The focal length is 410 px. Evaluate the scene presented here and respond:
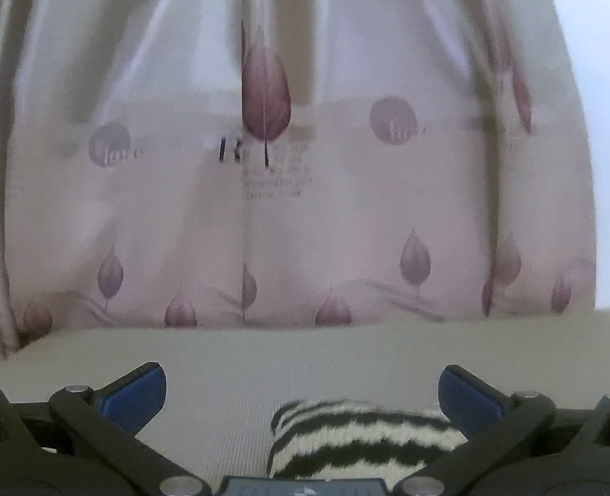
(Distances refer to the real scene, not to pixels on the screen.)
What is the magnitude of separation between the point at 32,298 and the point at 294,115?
0.564 m

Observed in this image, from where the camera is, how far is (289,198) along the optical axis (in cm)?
62.1

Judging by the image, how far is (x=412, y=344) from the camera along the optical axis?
1.884ft

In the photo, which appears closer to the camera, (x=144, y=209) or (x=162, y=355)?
(x=162, y=355)

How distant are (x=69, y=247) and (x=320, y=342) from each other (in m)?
0.461

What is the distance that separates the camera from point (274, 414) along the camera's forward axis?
41.0cm

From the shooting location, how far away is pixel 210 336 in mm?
639

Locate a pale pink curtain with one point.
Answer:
(254, 177)

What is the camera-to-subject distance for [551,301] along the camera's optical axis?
2.232 feet

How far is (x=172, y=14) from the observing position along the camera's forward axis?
1.937ft

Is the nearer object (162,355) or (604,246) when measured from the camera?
(162,355)

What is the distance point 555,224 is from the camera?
0.642 metres

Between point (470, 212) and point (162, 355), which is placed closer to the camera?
point (162, 355)

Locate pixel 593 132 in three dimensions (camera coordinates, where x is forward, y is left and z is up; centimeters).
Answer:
(63.6, -55.4, 23.0)

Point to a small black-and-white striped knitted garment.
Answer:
(365, 440)

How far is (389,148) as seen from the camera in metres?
0.640

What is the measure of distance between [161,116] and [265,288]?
13.19 inches

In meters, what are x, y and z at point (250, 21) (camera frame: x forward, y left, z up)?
(0.527, 0.078, 0.325)

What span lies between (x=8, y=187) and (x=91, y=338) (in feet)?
1.005
